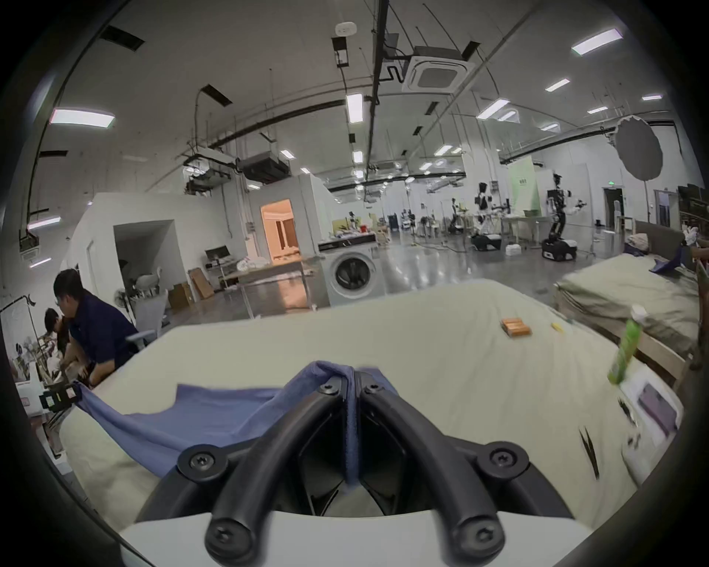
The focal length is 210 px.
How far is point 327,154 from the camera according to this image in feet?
26.31

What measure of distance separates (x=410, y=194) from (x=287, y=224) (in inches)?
190.12

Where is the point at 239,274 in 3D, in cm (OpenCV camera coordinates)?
(-123.5, -10.0, 203.3)

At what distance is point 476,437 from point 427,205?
27.982 ft

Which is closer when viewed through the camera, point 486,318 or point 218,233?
point 486,318

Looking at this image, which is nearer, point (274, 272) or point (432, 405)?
point (432, 405)

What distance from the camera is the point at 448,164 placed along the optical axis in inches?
293.03

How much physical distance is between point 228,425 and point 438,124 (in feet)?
29.83

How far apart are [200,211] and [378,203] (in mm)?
6356

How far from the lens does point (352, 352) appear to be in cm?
60.8

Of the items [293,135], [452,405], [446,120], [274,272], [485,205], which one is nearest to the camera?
[452,405]

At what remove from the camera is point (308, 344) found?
69.9 centimetres

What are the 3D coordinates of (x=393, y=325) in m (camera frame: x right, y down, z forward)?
(0.135, 0.147, 0.724)

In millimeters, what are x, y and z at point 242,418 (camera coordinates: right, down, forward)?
(-261, 310, 376)

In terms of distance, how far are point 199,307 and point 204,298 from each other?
868mm

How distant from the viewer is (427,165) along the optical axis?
746.2 cm

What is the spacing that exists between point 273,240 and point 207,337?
6.98m

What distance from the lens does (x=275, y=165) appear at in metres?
5.25

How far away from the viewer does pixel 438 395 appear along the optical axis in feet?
1.24

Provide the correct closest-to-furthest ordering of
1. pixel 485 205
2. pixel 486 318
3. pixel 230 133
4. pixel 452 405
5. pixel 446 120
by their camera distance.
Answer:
1. pixel 452 405
2. pixel 486 318
3. pixel 485 205
4. pixel 230 133
5. pixel 446 120

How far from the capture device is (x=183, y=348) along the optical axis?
0.77 meters

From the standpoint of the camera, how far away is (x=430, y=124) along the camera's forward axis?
6.97 m

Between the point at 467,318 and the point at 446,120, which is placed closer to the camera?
the point at 467,318
